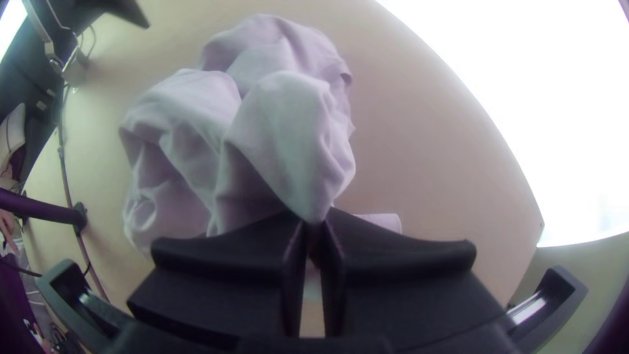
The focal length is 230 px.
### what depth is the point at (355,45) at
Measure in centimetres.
35.7 cm

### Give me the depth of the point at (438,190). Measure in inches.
11.4 in

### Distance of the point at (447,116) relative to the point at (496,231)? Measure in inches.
8.9 in

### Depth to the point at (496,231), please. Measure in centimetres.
27.7 cm

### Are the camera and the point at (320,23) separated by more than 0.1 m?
Yes

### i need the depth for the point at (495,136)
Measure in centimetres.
33.8 cm

